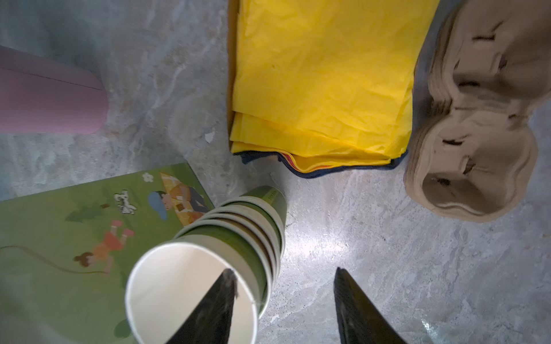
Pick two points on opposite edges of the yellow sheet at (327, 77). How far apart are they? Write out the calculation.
Actual span ≈ 20.8 cm
Edge pixels: (237, 72), (412, 83)
Apparent span = √((412 - 237)² + (83 - 72)²) = 175 px
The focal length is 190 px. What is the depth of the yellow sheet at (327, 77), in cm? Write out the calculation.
Distance = focal length × actual span / apparent span = 190 × 20.8 / 175 = 22.6 cm
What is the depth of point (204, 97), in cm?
31.1
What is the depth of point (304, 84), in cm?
24.1
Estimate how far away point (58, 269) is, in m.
0.139
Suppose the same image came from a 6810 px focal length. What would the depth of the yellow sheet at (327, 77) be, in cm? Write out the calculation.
Distance = focal length × actual span / apparent span = 6810 × 20.8 / 175 = 809.4 cm
